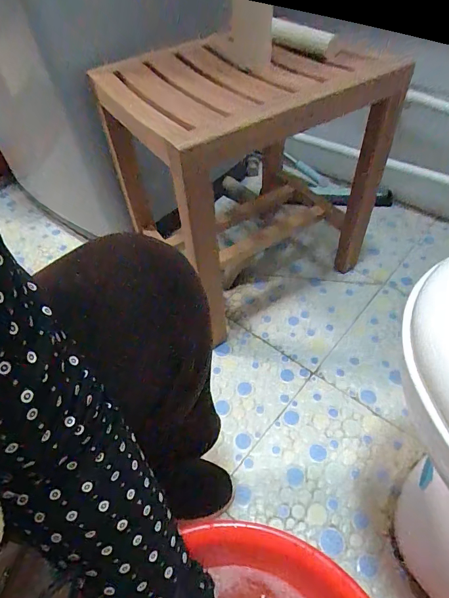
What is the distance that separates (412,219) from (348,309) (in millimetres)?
390

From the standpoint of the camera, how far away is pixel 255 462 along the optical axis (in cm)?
65.0

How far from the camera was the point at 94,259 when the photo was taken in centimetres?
35.0

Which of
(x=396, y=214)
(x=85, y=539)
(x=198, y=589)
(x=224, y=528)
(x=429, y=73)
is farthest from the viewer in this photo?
(x=396, y=214)

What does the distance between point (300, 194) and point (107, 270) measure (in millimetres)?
740

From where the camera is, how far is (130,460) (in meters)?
0.286

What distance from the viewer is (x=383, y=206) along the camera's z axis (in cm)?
105.2

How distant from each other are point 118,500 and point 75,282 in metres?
0.198

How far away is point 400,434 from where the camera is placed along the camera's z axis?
657 millimetres

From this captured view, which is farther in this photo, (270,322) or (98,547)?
(270,322)

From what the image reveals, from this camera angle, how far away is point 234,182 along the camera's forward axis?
1.130m

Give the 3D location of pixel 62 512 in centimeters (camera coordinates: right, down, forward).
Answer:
(-10.9, 14.3, 25.6)

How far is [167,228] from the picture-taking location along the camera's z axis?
77.3 cm

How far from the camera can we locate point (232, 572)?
51.2 centimetres

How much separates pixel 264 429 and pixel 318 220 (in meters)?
0.496

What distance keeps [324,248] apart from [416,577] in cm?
64.4

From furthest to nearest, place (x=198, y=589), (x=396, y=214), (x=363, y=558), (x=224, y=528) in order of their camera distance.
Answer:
1. (x=396, y=214)
2. (x=363, y=558)
3. (x=224, y=528)
4. (x=198, y=589)

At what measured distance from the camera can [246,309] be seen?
0.865 metres

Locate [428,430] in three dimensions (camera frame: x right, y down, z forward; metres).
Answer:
(0.345, 0.223, 0.647)

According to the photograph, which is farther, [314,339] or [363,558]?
[314,339]

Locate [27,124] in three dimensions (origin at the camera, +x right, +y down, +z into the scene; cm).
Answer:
(-44.2, -39.2, 85.7)

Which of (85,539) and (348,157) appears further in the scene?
(348,157)

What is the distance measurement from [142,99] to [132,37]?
137mm
